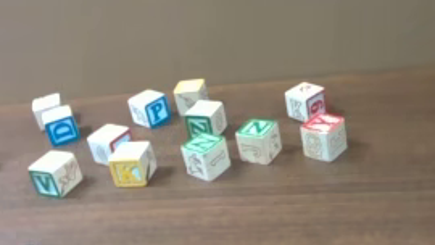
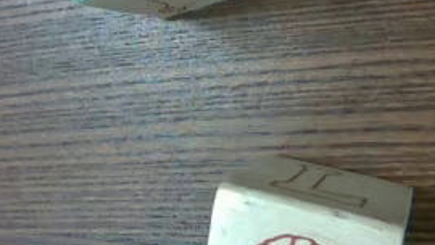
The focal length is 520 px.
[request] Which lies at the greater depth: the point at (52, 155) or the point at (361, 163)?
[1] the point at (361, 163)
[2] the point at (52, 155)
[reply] 2
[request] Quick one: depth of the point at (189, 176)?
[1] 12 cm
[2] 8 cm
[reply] 1
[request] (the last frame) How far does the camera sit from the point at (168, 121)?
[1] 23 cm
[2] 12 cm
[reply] 2
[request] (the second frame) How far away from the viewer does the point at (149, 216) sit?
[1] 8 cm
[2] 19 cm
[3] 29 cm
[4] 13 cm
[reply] 4
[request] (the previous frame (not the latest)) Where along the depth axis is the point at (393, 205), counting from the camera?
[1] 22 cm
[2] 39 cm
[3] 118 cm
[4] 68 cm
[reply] 2
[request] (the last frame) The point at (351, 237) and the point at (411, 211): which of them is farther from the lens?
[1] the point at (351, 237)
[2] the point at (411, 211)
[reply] 2
